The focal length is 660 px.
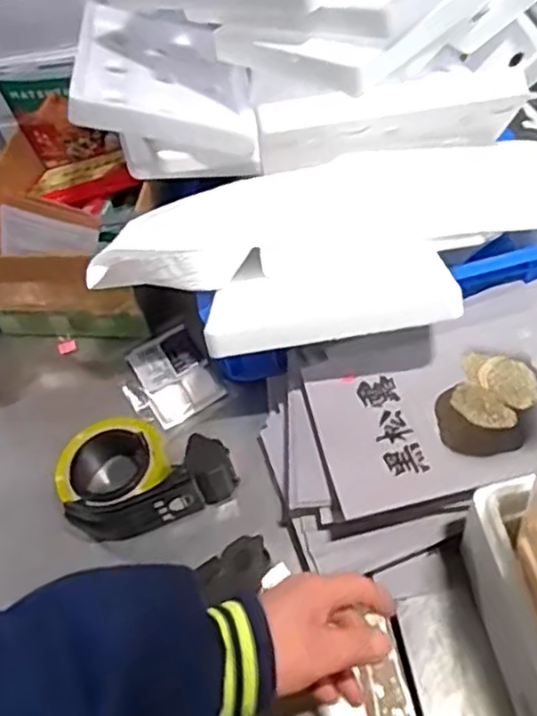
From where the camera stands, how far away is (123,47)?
783 millimetres

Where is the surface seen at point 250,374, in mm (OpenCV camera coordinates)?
(-19, 14, 727)

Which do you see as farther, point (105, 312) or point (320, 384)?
point (105, 312)

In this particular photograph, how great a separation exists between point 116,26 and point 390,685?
78.8 centimetres

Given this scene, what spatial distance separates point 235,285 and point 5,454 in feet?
0.995

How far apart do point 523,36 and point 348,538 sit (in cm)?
60.8

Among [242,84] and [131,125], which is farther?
[242,84]

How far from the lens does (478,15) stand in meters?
0.735

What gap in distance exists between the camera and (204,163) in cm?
71.0

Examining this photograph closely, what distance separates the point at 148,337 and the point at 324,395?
251 millimetres

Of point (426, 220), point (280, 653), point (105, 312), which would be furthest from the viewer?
point (105, 312)

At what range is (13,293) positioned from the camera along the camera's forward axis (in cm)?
76.7

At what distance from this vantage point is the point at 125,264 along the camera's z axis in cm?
56.6

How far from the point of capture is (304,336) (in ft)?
1.893

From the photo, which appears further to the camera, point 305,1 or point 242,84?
point 242,84

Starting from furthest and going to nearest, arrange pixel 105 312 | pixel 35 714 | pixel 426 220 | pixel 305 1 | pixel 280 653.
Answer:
pixel 105 312, pixel 426 220, pixel 305 1, pixel 280 653, pixel 35 714

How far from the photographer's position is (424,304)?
572mm

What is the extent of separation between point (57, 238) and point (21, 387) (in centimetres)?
20.1

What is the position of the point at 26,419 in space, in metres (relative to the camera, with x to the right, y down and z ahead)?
(-0.264, 0.061, 0.763)

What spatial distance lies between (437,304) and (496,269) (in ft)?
0.442

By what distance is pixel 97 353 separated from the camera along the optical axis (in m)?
0.795

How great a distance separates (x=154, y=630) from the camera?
36.6cm

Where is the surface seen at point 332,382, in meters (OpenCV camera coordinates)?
(0.063, 0.020, 0.656)
